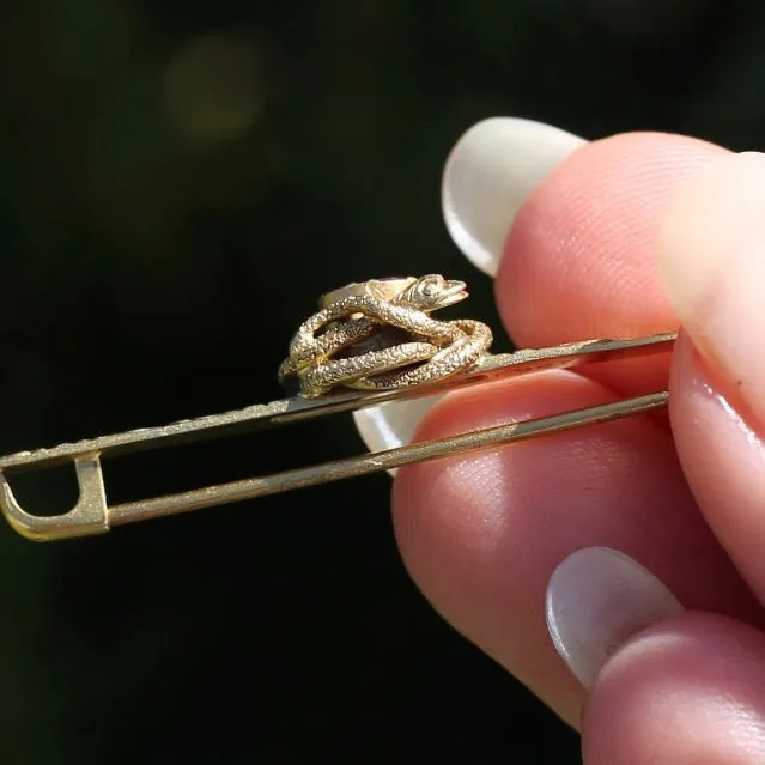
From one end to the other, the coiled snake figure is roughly 11 mm.
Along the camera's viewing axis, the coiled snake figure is 82 mm out.
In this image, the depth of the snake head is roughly 82 mm.
